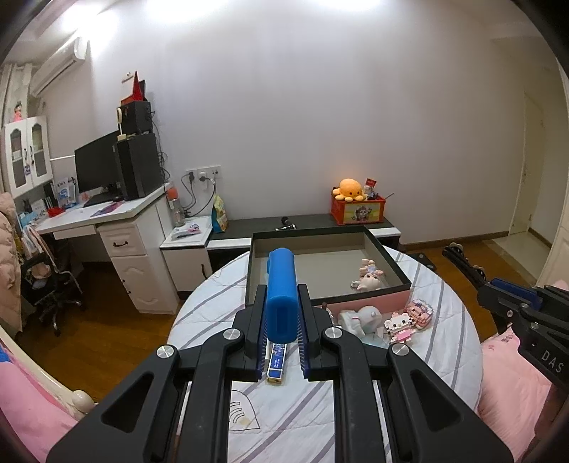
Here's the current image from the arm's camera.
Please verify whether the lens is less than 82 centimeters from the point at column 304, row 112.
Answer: nope
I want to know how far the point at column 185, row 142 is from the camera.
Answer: approximately 126 centimeters
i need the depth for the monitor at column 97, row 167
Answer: approximately 110 centimeters
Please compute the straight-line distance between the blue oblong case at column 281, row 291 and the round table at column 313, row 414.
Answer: approximately 22 centimeters
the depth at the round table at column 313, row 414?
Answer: approximately 20 centimeters
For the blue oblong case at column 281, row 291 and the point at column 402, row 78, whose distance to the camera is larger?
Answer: the point at column 402, row 78
